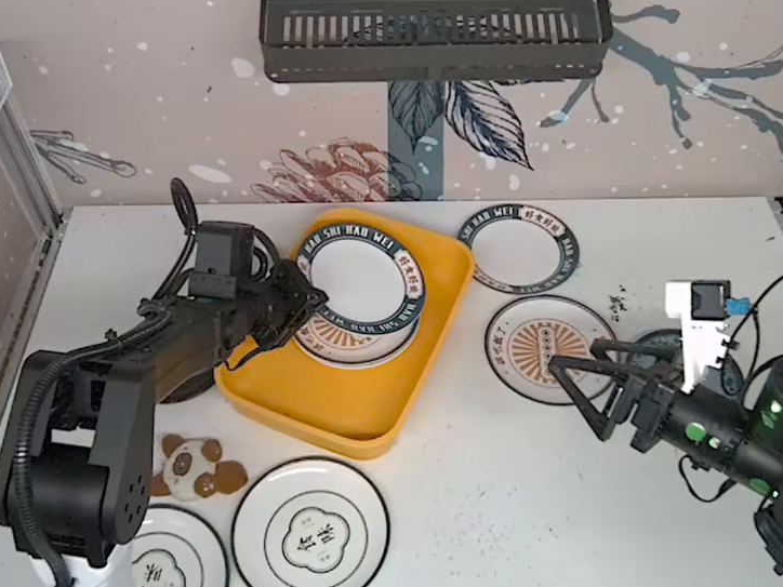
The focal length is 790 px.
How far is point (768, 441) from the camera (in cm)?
57.9
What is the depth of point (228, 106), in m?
1.127
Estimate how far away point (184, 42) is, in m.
1.057
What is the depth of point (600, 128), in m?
1.169
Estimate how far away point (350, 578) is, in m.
0.857
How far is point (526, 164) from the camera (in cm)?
122.6
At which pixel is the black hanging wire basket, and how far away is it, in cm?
(548, 19), 95.4 cm
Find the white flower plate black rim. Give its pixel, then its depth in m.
(310, 533), 0.894 m
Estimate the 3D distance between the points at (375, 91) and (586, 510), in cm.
62.8
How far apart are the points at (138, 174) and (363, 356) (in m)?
0.484
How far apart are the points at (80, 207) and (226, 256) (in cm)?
54.9
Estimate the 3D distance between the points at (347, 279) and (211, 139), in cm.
30.3
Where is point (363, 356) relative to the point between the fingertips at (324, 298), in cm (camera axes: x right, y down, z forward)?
5.0, 7.5, 1.5
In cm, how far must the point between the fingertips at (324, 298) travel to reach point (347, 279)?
9.9
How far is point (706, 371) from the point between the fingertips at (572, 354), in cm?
11.5
